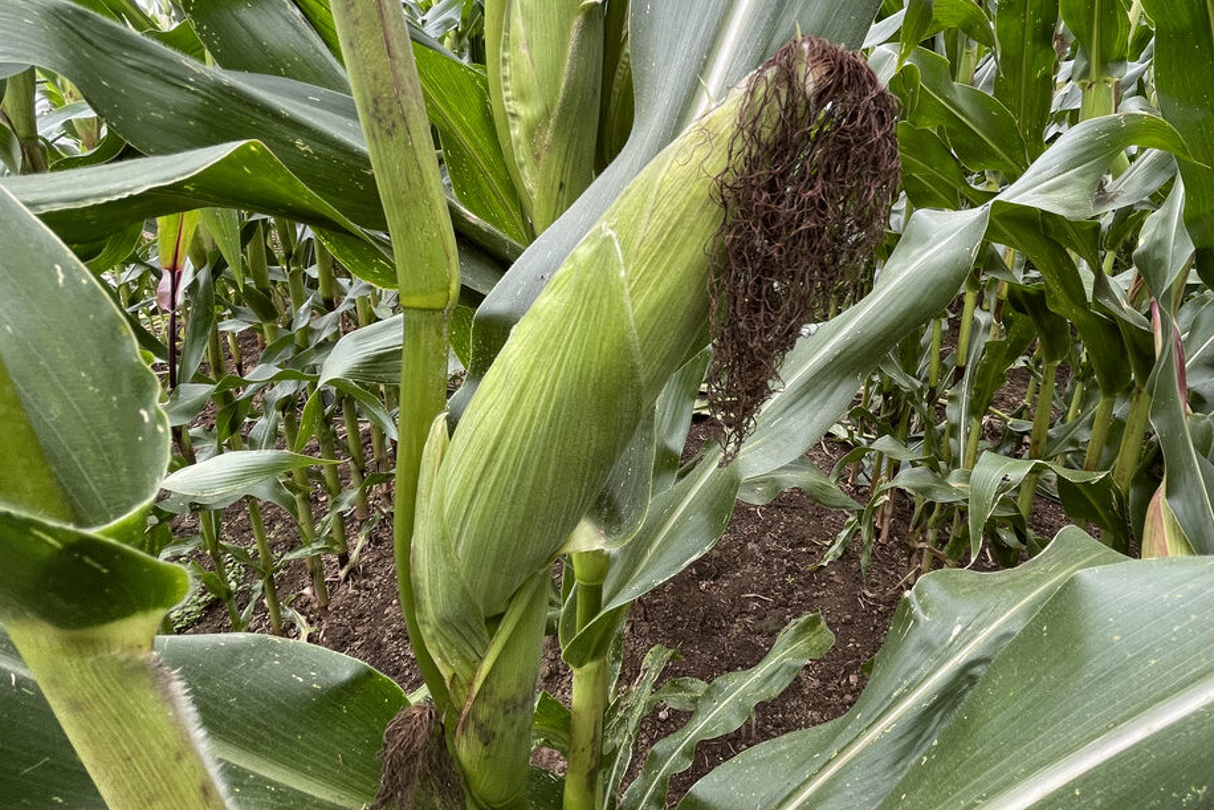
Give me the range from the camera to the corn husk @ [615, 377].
29.1cm
